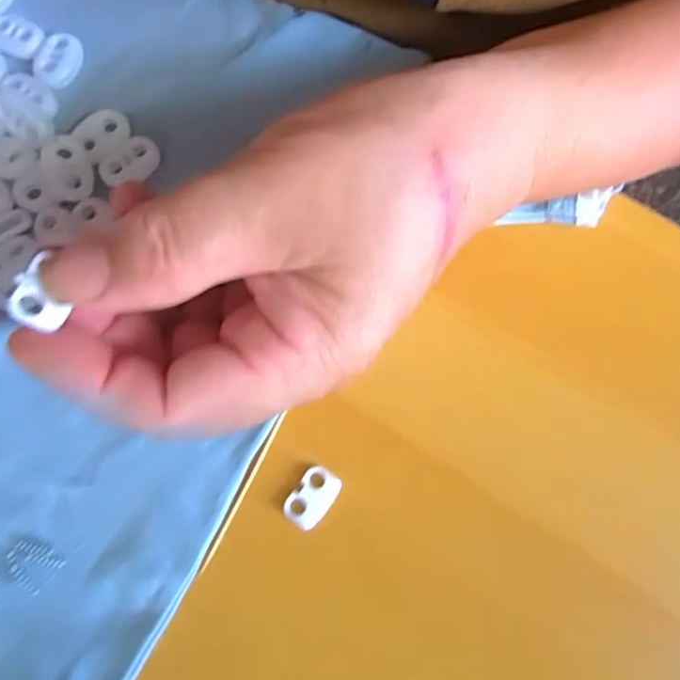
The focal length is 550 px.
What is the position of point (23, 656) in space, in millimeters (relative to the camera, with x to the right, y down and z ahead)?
(-94, 94, 162)

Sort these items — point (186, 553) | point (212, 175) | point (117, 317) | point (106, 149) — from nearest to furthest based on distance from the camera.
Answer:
1. point (212, 175)
2. point (117, 317)
3. point (186, 553)
4. point (106, 149)

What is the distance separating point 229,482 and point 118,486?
36mm

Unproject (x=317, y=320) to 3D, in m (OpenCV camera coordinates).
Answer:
(-0.005, -0.004, 0.123)

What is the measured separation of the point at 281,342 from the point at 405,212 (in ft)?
0.132

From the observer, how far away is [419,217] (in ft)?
0.403

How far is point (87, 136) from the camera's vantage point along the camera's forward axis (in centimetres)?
19.4

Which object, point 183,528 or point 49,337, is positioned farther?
point 183,528

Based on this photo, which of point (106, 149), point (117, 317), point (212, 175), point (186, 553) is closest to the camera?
point (212, 175)

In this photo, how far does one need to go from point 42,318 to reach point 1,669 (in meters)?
0.112

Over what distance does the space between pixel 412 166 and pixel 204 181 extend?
0.149 feet

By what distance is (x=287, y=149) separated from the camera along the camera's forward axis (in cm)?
11.8

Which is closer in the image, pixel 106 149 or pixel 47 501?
pixel 47 501

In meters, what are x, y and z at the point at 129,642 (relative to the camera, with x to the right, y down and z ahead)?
(-0.063, 0.090, 0.162)

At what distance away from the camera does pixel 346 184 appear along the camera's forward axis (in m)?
0.118

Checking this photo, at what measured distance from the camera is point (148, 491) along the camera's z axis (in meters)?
0.174

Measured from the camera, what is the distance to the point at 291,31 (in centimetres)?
20.6

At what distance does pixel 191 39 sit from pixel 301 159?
0.130 m

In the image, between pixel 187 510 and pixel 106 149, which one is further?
pixel 106 149

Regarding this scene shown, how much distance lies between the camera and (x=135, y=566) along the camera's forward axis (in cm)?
16.8

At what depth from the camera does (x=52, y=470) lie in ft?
0.579

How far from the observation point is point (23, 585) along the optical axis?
0.550ft
